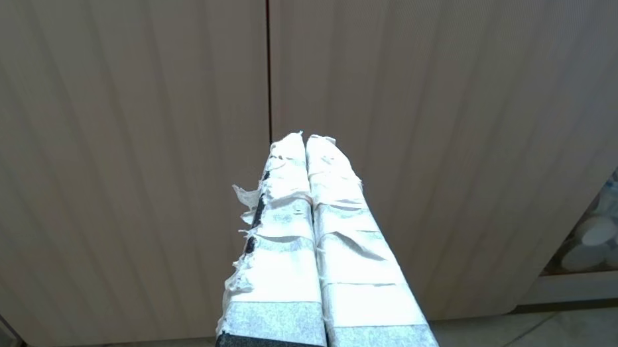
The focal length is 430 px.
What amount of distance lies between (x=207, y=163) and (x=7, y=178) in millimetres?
221

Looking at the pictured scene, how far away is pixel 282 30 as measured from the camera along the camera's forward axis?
14.59 inches

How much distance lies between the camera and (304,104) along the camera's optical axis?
16.82 inches

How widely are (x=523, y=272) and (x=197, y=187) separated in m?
0.528

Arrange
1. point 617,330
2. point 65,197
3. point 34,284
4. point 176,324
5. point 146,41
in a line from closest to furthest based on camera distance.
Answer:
1. point 146,41
2. point 65,197
3. point 34,284
4. point 176,324
5. point 617,330

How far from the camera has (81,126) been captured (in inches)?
16.04

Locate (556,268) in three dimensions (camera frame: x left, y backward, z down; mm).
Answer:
(-447, -827, 174)

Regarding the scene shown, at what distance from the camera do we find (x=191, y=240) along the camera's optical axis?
54.8 cm

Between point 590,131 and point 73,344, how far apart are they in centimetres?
82.2

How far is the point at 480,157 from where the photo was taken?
0.512 meters

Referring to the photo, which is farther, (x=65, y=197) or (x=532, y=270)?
(x=532, y=270)

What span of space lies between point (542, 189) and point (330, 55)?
1.132 feet

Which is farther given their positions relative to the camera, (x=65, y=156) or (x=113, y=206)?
(x=113, y=206)

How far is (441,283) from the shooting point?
70.1cm

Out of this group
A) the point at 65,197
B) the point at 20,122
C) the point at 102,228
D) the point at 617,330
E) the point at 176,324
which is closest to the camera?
the point at 20,122

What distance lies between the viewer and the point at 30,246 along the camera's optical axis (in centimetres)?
52.2

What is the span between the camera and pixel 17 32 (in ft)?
1.106

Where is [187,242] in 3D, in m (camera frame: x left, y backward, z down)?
(0.160, -0.549, 0.090)

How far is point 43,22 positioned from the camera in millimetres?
334

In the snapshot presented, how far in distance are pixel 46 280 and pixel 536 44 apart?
65.9 centimetres

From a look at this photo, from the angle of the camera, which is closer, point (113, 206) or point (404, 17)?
point (404, 17)

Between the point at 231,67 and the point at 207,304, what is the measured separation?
0.418 m

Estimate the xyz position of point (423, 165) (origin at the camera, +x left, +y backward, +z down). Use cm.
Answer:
(-12.8, -50.8, -0.8)
